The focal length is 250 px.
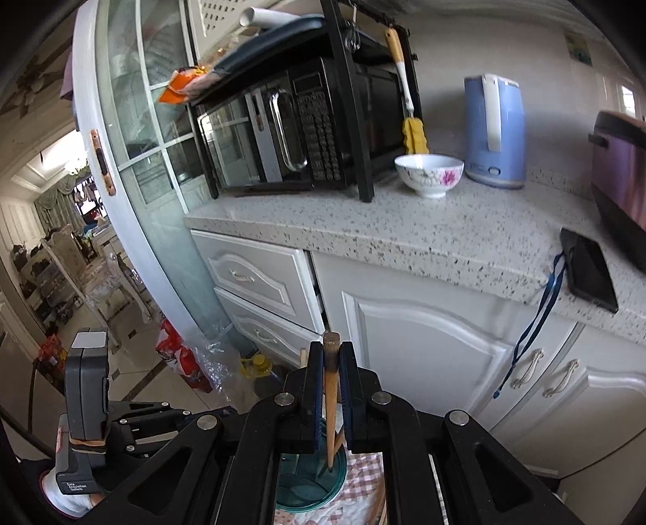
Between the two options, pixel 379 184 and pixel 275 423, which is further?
pixel 379 184

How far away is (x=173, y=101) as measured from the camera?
42.4 cm

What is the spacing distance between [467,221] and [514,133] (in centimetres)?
27.1

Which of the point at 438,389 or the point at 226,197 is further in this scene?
the point at 226,197

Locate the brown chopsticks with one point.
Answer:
[330,400]

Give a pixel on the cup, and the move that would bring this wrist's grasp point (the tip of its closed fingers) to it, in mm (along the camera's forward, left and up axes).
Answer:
[311, 484], offset (96, 18, -195)

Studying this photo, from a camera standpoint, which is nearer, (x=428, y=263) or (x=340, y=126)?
(x=428, y=263)

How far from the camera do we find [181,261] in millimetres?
727

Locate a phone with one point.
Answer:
[591, 270]

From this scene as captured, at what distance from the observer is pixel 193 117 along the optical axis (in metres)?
0.518

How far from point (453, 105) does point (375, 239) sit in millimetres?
518

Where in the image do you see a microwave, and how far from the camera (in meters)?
(291,129), 0.382 meters

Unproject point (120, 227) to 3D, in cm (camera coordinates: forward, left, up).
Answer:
(50.5, 57.4, 16.5)

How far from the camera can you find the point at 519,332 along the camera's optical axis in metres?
0.262

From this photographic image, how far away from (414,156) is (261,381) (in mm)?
734

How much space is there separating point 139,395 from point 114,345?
2.330 ft

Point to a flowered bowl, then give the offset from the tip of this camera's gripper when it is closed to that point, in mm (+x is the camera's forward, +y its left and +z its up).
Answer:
(429, 174), offset (206, -160, 211)

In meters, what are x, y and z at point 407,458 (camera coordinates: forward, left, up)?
(0.053, -0.022, -0.046)

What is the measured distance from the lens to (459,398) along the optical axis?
428 mm

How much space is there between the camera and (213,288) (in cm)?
84.8

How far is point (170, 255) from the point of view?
0.686 meters

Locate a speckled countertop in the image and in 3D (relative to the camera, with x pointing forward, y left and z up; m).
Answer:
(444, 226), at (0.305, -0.161, 0.082)

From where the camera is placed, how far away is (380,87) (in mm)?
394
